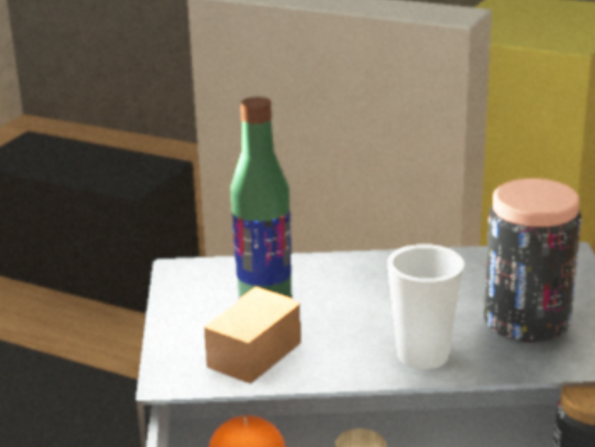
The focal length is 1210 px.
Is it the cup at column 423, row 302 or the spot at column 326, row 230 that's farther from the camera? the spot at column 326, row 230
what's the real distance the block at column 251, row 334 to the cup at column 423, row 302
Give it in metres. 0.17 m
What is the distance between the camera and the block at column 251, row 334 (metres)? 1.15 m
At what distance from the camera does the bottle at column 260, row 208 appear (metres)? 1.21 m
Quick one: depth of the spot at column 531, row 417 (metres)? 1.28 m
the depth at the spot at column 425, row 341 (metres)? 1.16 m
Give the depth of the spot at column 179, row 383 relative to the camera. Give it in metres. 1.16 m
